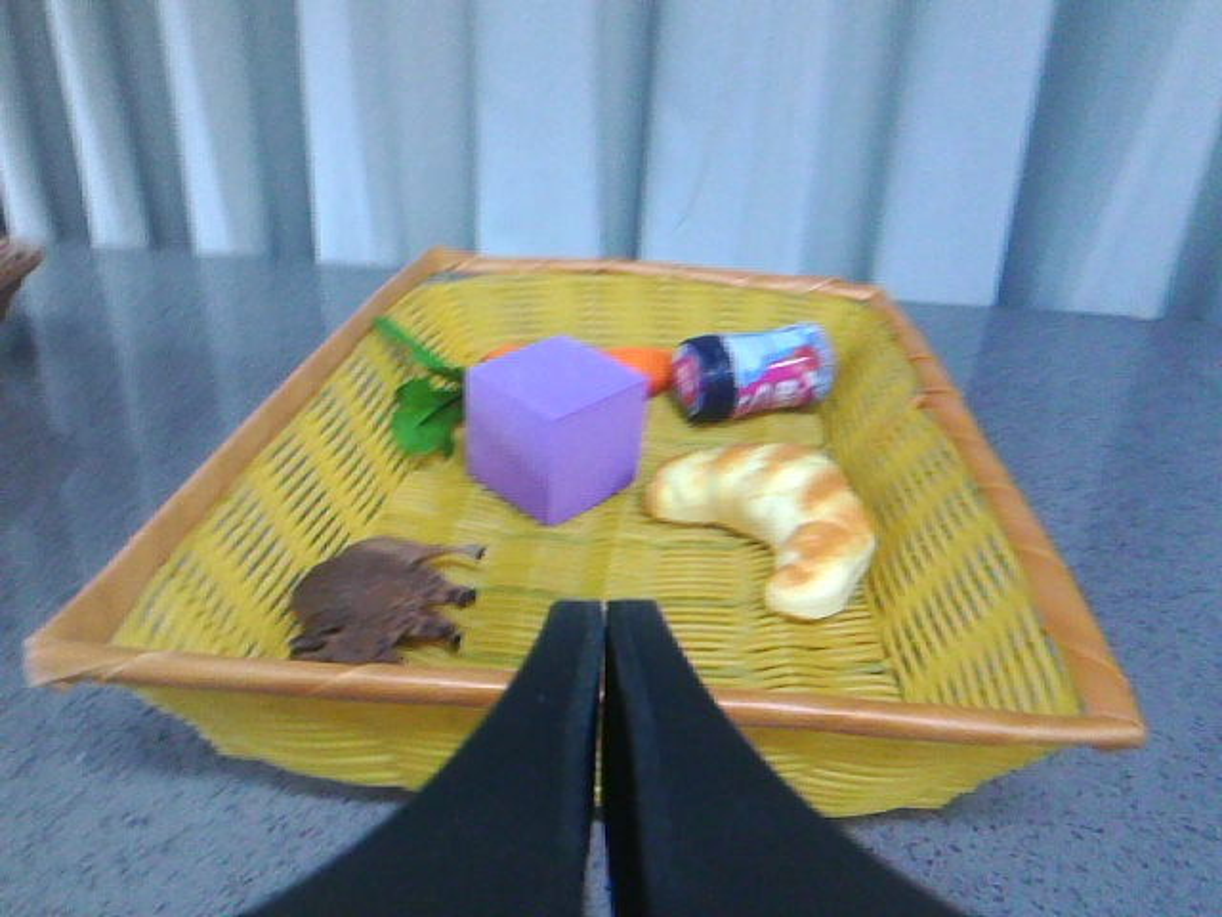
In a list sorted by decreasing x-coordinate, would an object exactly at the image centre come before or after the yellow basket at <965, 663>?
After

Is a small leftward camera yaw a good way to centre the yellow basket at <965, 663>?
No

